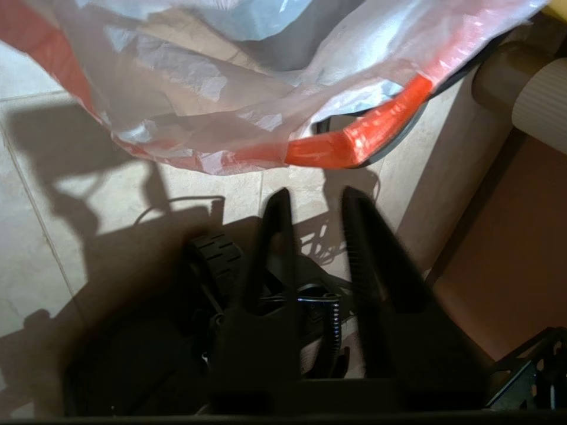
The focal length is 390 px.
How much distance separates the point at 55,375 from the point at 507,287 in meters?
1.263

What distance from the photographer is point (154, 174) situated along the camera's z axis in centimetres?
49.8

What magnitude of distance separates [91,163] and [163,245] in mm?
184

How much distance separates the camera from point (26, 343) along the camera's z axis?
539mm

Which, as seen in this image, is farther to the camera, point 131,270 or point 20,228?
point 131,270

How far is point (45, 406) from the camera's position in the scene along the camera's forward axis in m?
0.649

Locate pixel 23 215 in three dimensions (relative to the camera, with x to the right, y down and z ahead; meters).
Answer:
(-0.294, 0.003, 0.429)

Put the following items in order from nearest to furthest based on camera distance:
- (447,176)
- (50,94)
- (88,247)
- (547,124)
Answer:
(50,94)
(88,247)
(547,124)
(447,176)

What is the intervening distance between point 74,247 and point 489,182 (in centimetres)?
112.9

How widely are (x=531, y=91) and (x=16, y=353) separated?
0.979 meters

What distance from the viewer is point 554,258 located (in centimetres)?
106.4

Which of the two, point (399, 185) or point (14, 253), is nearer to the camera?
point (14, 253)

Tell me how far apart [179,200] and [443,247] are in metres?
1.154

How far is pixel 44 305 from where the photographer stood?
51.8 centimetres

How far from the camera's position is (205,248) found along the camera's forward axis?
0.557 meters

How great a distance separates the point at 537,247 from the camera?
1.099m

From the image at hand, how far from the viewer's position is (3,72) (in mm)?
339

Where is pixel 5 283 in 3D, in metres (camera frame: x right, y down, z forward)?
(-0.343, 0.088, 0.466)

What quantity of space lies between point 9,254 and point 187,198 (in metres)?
0.225

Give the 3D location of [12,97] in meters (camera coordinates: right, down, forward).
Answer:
(-0.252, -0.107, 0.354)

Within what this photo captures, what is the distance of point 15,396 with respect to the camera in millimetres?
591

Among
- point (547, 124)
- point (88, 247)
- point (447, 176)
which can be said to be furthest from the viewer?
point (447, 176)

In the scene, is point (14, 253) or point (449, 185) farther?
point (449, 185)
